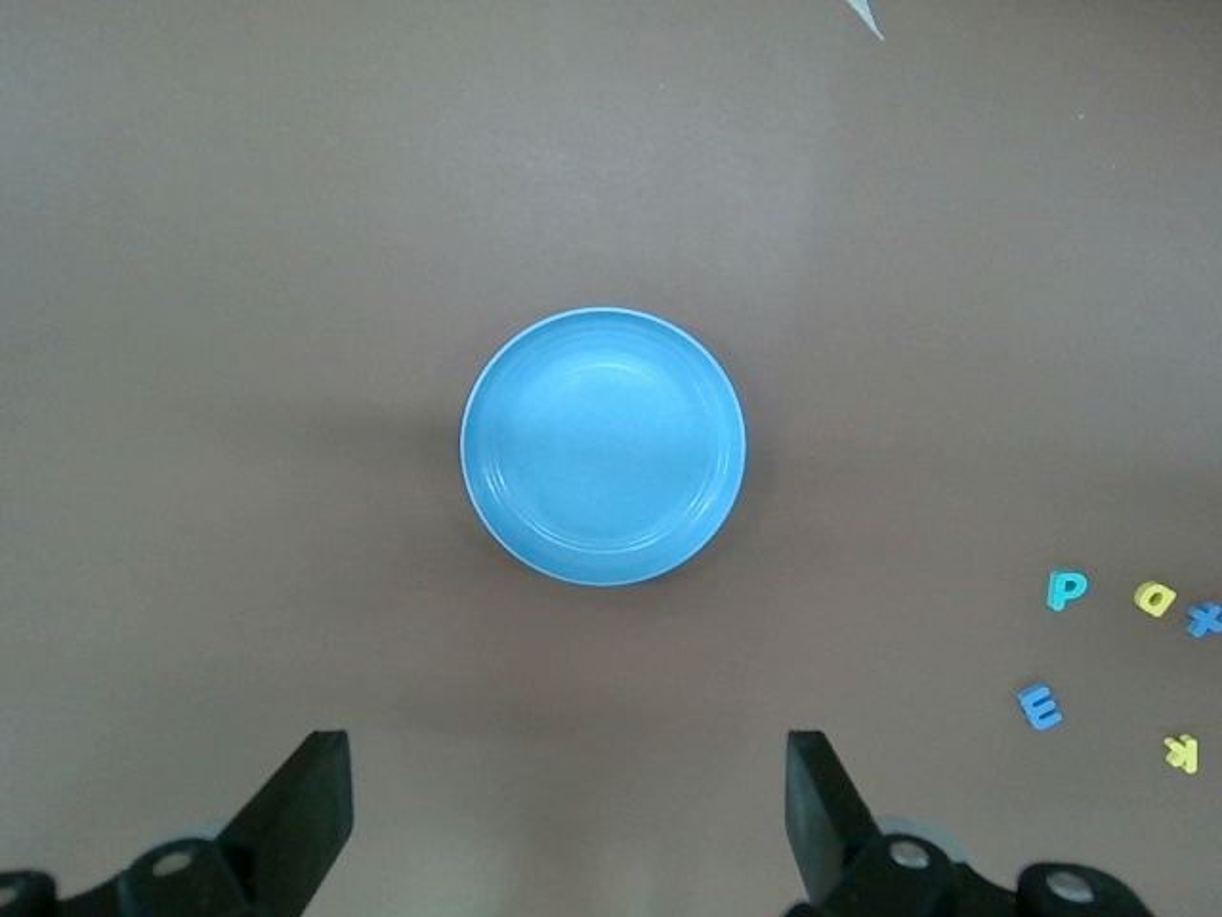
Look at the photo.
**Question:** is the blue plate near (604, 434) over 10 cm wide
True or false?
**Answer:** true

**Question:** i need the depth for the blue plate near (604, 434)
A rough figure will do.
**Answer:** 53 cm

